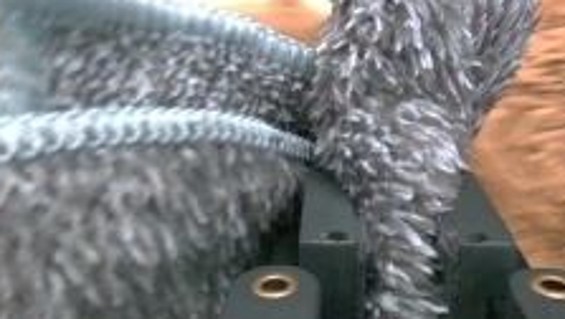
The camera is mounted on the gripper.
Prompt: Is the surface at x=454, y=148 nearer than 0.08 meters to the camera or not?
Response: no

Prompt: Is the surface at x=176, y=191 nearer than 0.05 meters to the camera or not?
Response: no

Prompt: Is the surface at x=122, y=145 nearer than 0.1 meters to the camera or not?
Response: yes

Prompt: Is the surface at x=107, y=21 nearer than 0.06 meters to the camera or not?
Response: no

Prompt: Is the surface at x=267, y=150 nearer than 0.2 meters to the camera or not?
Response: yes

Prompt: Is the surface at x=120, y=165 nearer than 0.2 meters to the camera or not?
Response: yes

